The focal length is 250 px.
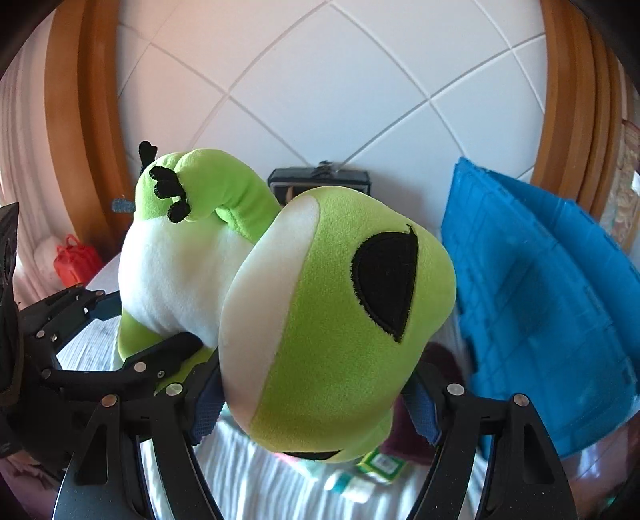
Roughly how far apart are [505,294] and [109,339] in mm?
750

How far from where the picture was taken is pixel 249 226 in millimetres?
109

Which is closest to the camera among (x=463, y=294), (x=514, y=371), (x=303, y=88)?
(x=514, y=371)

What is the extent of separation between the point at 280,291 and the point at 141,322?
0.336 feet

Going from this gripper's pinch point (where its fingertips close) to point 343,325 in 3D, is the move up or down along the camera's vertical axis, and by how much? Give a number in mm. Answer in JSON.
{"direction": "up", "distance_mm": 21}

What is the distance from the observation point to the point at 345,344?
71 millimetres

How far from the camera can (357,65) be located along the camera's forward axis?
49.4 cm

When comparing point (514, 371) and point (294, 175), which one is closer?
point (514, 371)

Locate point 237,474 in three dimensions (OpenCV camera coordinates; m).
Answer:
(-0.114, 0.293, 0.256)

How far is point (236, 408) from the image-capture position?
77 millimetres

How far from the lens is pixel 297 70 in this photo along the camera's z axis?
1.690 feet

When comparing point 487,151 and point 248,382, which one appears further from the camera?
point 487,151

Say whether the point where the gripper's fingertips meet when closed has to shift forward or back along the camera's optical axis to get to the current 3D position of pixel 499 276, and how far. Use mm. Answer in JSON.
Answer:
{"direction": "forward", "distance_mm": 136}

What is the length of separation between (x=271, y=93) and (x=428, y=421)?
30.29 inches

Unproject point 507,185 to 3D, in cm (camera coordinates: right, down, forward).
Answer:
(46.6, -21.4, 43.9)

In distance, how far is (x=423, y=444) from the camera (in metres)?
0.22

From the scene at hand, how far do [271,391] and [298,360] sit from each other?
1.4 centimetres

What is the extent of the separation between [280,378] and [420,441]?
26.4cm

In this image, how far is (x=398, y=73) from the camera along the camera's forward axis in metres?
0.49

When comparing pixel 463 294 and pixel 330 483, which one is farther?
pixel 463 294

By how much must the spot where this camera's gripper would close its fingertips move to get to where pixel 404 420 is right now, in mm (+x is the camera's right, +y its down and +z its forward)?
(101, 133, 105)

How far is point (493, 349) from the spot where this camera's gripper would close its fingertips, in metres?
0.27

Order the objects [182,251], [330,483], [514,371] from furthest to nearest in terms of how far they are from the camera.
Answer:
[330,483]
[514,371]
[182,251]

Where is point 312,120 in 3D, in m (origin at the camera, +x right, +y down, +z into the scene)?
(-0.010, -0.439, 0.613)

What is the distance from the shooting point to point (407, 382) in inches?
3.47

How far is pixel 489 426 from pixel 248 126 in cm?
79.7

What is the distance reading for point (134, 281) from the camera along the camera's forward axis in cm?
11.0
